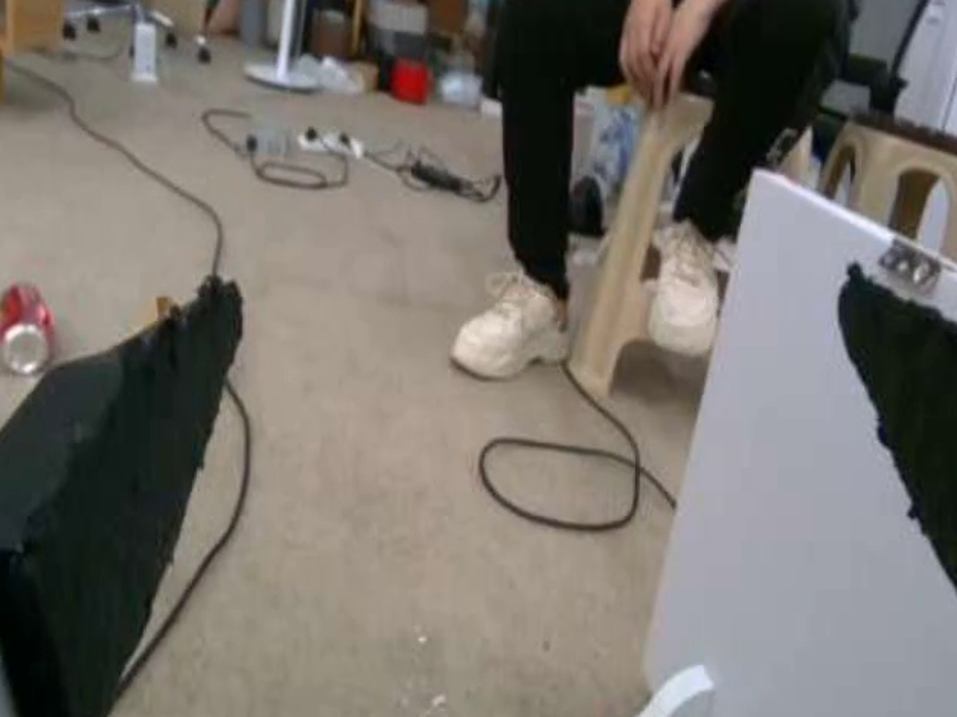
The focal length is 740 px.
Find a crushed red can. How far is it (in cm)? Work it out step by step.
Pixel: (25, 334)
Edge pixels: (23, 283), (23, 373)
Size in the image = 373 − 283 = 90 px
Real size ≈ 11.7 cm
Depth = focal length × real size ÷ size in the image = 740 × 11.7 ÷ 90 = 96.2 cm
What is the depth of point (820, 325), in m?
0.514
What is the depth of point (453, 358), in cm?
131.2
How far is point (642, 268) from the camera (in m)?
1.301
